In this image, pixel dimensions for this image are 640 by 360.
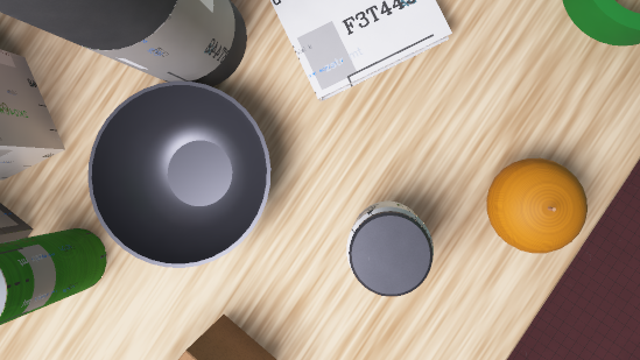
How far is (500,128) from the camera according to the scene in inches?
17.33

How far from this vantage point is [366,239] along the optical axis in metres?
0.360

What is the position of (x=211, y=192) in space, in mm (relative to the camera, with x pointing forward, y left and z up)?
(463, 91, -10)

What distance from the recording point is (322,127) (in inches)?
17.94

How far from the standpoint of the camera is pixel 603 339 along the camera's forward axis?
1.220 metres

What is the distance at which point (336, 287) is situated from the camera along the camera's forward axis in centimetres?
45.7

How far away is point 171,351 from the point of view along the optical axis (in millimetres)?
473

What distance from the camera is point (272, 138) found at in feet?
1.510

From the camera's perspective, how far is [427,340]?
1.477 ft

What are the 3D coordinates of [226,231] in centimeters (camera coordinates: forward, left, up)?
(44.3, 7.5, -4.1)

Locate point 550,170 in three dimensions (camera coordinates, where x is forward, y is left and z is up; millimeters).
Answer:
(383, -166, 7)

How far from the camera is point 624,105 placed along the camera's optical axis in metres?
0.429
